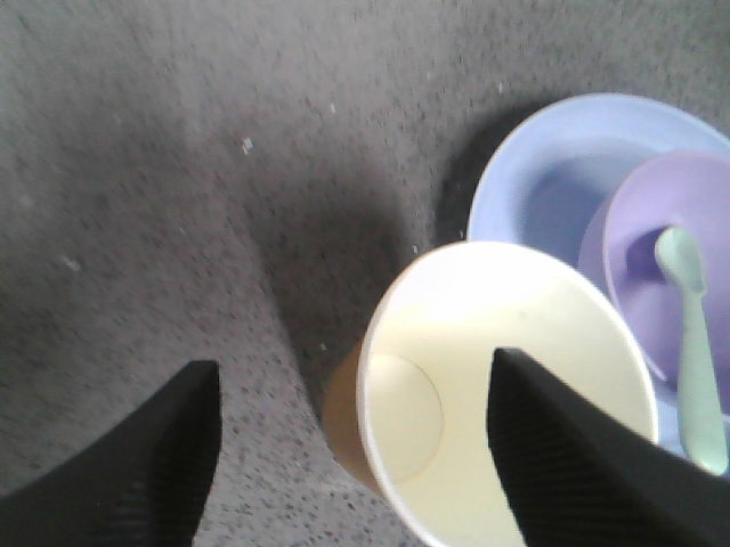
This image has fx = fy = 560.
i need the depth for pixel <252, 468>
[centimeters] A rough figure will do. 25 cm
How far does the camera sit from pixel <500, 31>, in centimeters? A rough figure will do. 36 cm
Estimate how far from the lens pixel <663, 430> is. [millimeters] 296 mm
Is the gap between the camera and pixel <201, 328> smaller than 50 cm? Yes
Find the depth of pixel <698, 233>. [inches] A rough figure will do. 13 in
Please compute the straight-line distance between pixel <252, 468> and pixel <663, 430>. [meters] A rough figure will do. 0.21 m
